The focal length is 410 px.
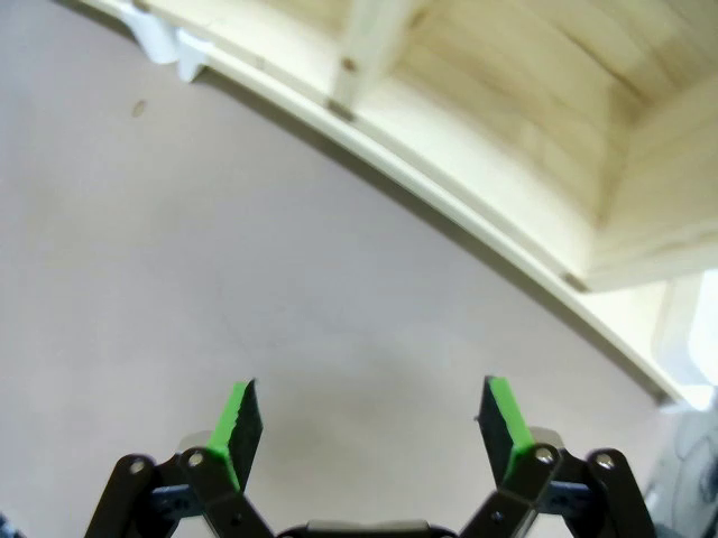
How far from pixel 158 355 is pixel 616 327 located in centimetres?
33.0

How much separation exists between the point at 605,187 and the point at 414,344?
18.3cm

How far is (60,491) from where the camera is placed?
0.217 meters

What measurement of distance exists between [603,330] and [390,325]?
163 mm

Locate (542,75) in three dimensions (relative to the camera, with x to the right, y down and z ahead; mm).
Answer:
(137, -153, 258)

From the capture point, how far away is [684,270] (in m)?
0.163

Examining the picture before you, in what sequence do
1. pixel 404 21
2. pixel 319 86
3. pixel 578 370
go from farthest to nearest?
pixel 578 370, pixel 319 86, pixel 404 21

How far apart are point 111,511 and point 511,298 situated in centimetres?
29.3

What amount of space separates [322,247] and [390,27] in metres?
0.156

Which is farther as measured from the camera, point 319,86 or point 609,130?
point 609,130

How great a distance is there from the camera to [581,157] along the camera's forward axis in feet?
0.834

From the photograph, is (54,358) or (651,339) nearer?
(54,358)

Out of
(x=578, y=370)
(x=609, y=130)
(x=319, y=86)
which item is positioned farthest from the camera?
(x=578, y=370)

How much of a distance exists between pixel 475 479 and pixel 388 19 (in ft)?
1.001

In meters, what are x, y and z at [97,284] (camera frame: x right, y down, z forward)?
(-0.190, 0.004, 0.250)

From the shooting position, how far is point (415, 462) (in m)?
0.270

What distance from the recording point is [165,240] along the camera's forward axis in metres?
0.264

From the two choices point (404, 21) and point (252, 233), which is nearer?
point (404, 21)

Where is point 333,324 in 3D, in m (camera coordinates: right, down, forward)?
(-0.018, 0.032, 0.276)

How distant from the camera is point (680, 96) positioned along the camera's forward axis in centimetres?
21.4

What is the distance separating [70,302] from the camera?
0.244 meters

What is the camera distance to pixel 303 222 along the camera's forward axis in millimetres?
283

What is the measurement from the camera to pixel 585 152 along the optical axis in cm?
25.5
